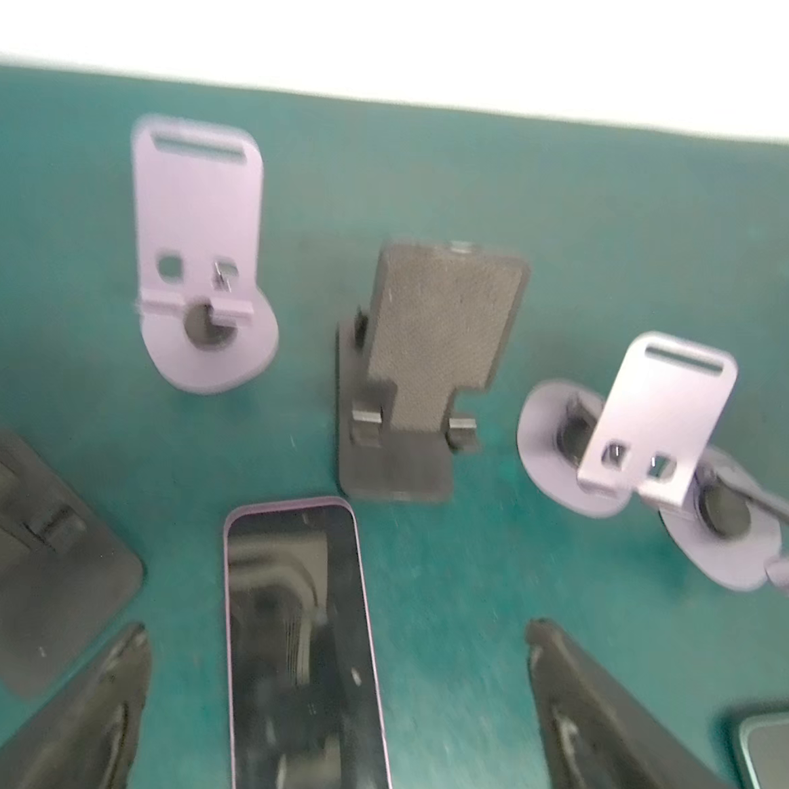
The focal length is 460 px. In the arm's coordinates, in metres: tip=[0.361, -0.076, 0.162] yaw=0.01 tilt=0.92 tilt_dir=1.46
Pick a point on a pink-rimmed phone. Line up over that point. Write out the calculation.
Pink-rimmed phone: pixel (300, 677)
Going straight down, the gripper lands at: (287, 637)
Offset right in the picture: about 0.007 m
Offset up in the picture: about -0.017 m
Picture right, in the arm's axes = (cos(yaw), sin(yaw)) = (cos(0.01), sin(0.01)) = (1.000, 0.010)
Picture up, in the arm's axes = (-sin(yaw), cos(yaw)) = (-0.010, 1.000)
Move = offset right * picture right + offset up * picture up = 0.007 * (1.000, 0.010) + (-0.017) * (-0.010, 1.000) = (0.007, -0.017) m
Goal = tip + move = (0.361, -0.076) + (0.007, -0.017) = (0.368, -0.093) m
Length of the move = sqrt(0.007^2 + (-0.017)^2) = 0.018 m
Already lined up (within 0.02 m)? 0.018 < 0.02, so yes
